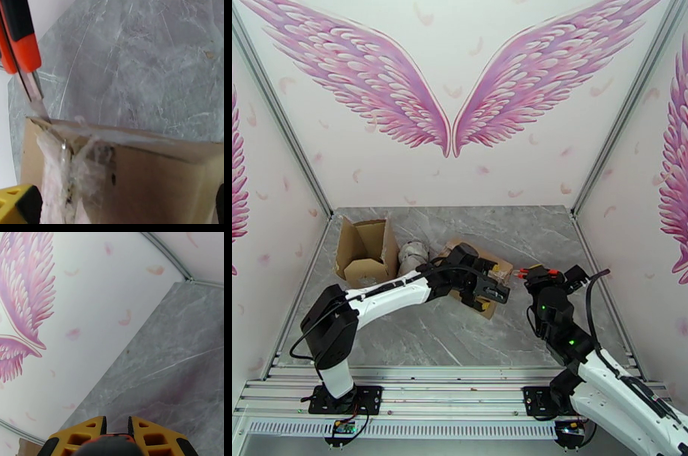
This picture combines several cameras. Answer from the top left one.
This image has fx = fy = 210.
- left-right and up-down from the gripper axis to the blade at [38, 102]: left: 5.7 cm / up: 2.8 cm
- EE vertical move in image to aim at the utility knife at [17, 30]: up
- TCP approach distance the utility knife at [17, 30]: 3.5 cm
